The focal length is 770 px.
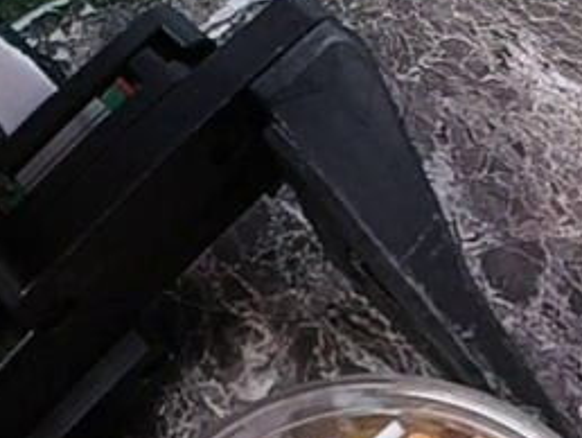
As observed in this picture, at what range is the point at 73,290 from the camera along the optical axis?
123 millimetres

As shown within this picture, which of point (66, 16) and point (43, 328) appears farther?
point (66, 16)

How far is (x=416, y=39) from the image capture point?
0.224m

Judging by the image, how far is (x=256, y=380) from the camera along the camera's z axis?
0.180 m

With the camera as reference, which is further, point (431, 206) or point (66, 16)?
point (66, 16)

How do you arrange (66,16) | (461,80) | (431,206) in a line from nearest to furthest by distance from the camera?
(431,206)
(461,80)
(66,16)

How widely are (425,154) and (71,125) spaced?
107 millimetres

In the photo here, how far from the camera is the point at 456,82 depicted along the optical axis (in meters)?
0.213

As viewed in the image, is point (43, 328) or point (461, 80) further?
point (461, 80)

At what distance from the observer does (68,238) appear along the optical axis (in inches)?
4.55

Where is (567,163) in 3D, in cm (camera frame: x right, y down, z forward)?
(7.2, -1.6, 19.5)

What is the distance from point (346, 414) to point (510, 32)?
0.142m

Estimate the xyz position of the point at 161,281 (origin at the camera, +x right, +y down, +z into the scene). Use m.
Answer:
(-0.025, 0.012, 0.147)

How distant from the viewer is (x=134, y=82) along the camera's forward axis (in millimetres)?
126

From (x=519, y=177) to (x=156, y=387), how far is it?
0.349 feet

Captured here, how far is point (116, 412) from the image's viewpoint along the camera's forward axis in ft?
0.533

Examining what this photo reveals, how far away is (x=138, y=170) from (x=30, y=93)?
2.7cm

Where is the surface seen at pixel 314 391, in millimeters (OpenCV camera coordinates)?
(4, 28, 124)

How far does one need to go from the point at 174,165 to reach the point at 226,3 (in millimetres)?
138

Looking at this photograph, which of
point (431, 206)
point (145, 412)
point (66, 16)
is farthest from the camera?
point (66, 16)

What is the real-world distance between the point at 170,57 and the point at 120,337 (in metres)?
0.059

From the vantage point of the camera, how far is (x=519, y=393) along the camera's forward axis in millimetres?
116

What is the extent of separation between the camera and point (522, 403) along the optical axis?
116 mm
